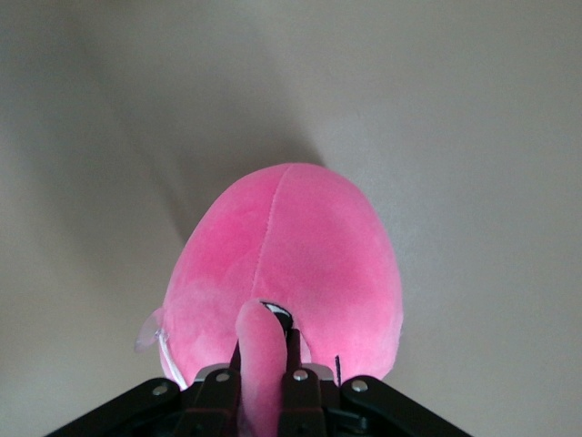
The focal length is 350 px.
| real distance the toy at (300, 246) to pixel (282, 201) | 30mm |
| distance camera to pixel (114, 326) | 403mm |
